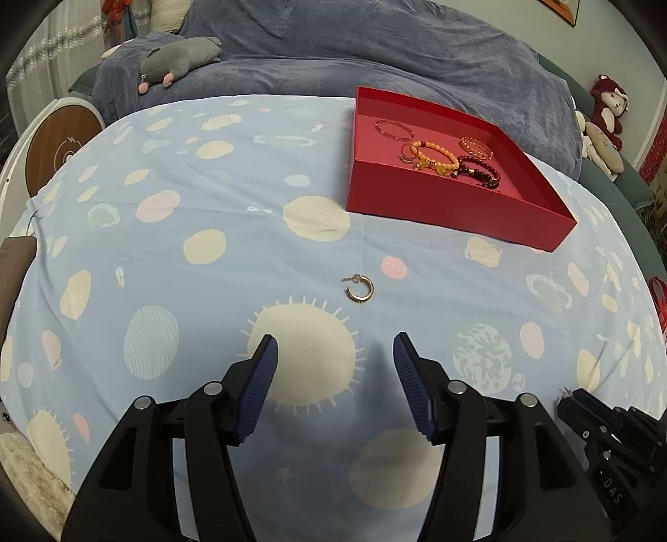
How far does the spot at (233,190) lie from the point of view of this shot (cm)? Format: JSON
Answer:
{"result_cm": 20.7}
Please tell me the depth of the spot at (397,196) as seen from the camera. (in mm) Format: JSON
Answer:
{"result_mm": 185}
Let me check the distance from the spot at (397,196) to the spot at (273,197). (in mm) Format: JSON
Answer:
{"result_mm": 102}
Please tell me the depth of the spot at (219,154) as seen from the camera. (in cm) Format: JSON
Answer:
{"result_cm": 24.3}
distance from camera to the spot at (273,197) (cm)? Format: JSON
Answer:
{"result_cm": 20.6}
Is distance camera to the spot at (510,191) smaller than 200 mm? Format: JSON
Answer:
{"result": false}
